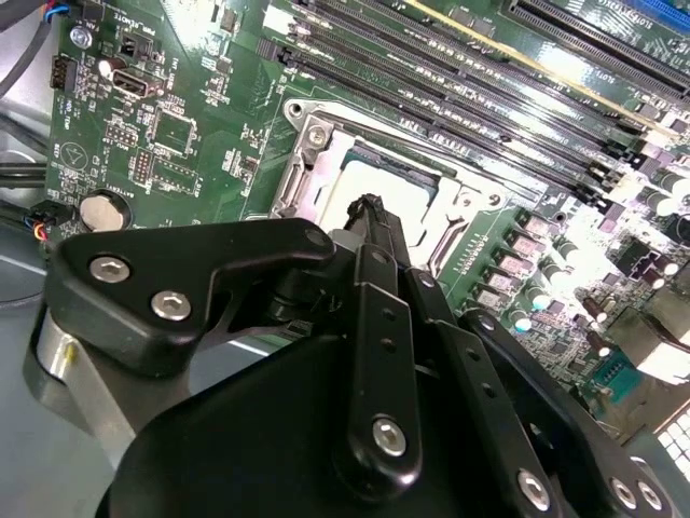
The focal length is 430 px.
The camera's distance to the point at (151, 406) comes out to 3 inches.
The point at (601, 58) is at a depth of 6 inches.
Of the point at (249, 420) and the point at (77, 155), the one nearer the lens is the point at (249, 420).
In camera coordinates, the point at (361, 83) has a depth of 7 inches.
